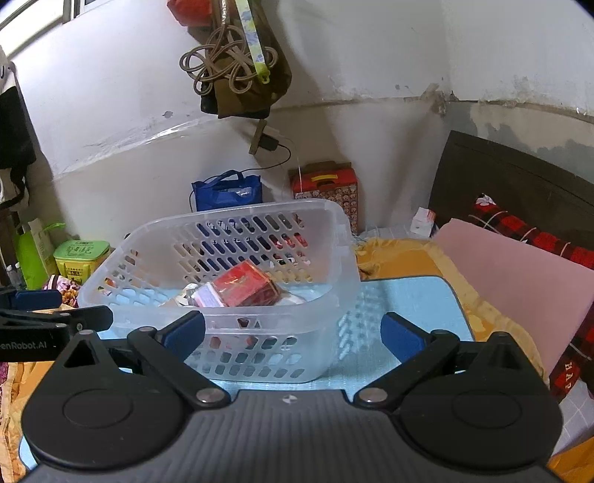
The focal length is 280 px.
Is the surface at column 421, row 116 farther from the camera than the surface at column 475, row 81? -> yes
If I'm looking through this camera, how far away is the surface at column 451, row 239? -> Roughly 75.2 cm from the viewpoint.
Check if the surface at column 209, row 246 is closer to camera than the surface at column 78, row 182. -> yes
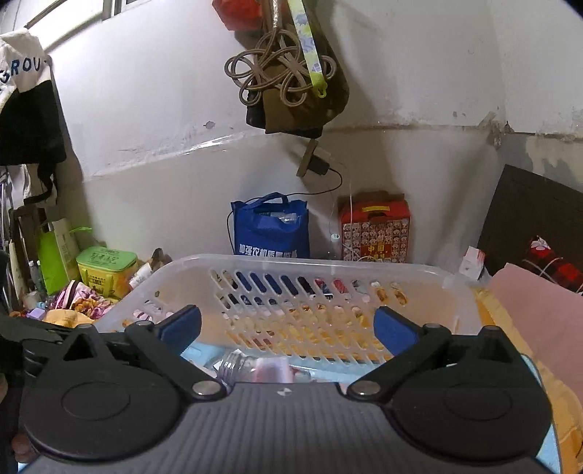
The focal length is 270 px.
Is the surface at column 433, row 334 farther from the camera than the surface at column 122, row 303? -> no
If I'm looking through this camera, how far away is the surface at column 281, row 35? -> Roughly 52.7 cm from the viewpoint.
